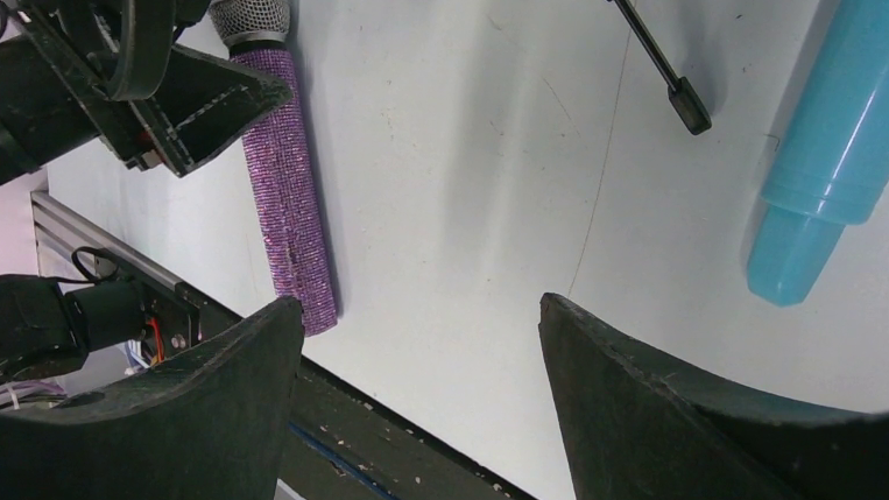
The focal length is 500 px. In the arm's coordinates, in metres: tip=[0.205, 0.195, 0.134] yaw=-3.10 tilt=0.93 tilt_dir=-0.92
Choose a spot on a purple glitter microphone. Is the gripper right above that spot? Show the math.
Purple glitter microphone: pixel (248, 11)
Going straight down, the gripper lands at: (573, 249)
Error right in the image ≈ -0.180 m
Error up in the image ≈ 0.129 m
Image right, in the arm's axes = (cos(yaw), sin(yaw)) = (cos(-3.10), sin(-3.10)) = (-0.999, -0.042)
Image up, in the arm's axes = (-sin(yaw), cos(yaw)) = (0.042, -0.999)
Move = error right * image right + error up * image up = -0.180 * (-0.999, -0.042) + 0.129 * (0.042, -0.999) = (0.185, -0.121) m
Goal = tip + move = (0.205, 0.195) + (0.185, -0.121) = (0.390, 0.074) m
Length of the move = sqrt(0.185^2 + (-0.121)^2) = 0.221 m
Lined up (within 0.02 m)? 0.221 >= 0.02, so no
